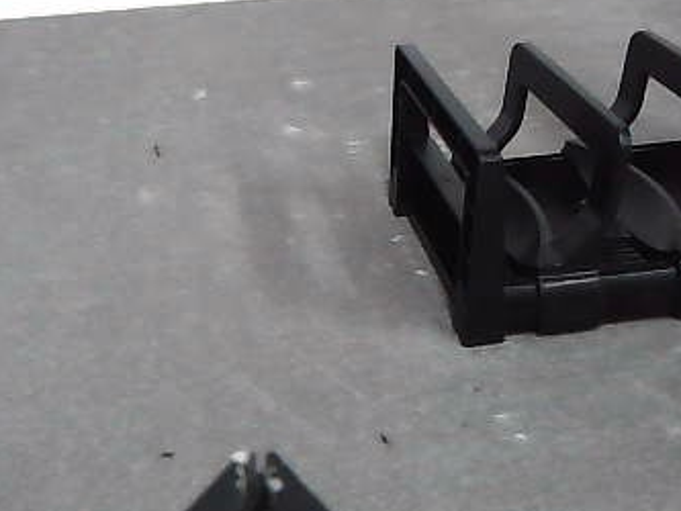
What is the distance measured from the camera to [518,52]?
422mm

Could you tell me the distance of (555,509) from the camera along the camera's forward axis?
287 millimetres

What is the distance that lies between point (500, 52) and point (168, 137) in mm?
246

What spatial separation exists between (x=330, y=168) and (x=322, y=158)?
1.3 cm

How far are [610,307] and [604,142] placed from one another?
0.065 meters

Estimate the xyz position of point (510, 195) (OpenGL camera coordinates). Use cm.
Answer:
(7.2, 2.6, -40.8)

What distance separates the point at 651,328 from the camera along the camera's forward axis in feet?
1.214

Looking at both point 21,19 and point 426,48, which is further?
point 21,19

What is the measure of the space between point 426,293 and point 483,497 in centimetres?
11.8

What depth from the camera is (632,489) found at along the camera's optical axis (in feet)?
0.966

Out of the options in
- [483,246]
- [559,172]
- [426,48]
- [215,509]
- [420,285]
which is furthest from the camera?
[426,48]

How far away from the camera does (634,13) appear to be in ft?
2.334

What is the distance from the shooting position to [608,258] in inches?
15.15

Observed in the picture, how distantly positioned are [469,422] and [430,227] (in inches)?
4.73

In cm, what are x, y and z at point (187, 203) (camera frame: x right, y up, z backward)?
(-7.7, 2.6, -46.0)

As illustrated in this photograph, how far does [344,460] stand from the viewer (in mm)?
303

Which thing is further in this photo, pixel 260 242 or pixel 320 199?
pixel 320 199

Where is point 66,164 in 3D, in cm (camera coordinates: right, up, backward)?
(-15.0, 5.0, -50.2)

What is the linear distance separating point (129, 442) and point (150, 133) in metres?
0.268

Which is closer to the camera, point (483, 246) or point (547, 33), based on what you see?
point (483, 246)

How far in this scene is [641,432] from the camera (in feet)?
1.042

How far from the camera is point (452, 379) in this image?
341 millimetres

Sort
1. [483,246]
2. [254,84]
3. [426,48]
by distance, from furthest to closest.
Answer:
[426,48] → [254,84] → [483,246]
